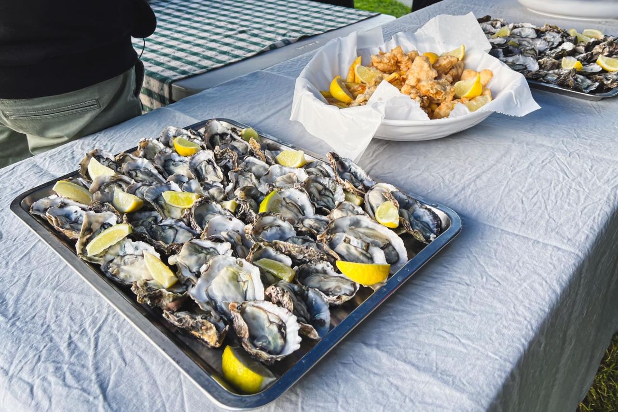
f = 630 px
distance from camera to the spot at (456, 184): 980 millimeters
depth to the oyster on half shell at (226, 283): 724 millimeters
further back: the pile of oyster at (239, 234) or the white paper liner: the white paper liner
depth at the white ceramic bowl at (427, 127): 1010 millimeters
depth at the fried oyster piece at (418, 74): 1083 millimeters
